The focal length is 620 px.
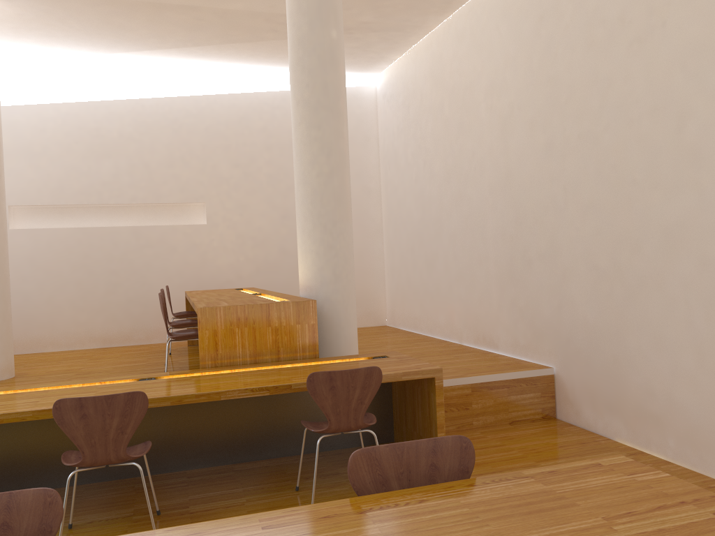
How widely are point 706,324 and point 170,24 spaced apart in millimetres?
5255

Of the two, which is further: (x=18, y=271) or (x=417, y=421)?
(x=18, y=271)

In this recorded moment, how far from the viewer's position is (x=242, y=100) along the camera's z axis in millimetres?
7550

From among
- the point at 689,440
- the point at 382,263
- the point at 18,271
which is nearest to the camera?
the point at 689,440

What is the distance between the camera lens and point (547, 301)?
4616mm

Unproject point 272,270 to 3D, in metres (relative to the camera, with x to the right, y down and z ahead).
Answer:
(-1.05, 0.03, 7.65)

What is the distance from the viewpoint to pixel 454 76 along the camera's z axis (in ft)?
19.4

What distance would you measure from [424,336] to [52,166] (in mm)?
4561

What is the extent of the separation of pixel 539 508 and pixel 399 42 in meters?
5.99

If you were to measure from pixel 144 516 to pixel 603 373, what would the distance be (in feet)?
9.50

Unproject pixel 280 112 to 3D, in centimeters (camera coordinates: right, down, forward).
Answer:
(-96, -194, 768)

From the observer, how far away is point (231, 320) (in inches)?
154

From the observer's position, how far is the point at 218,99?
746 cm

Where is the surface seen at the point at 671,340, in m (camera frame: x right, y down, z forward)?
(1.77, 0.41, 3.49)

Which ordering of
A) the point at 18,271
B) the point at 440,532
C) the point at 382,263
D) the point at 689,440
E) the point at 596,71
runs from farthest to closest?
1. the point at 382,263
2. the point at 18,271
3. the point at 596,71
4. the point at 689,440
5. the point at 440,532

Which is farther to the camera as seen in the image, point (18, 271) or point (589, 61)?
point (18, 271)

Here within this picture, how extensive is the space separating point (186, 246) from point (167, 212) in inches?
20.3

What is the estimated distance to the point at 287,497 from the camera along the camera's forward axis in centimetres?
326

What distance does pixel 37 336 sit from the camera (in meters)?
6.88

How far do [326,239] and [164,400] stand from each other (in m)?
1.86

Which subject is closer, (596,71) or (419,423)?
(419,423)

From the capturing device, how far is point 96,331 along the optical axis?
7.06 meters

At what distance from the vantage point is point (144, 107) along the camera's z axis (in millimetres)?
7216
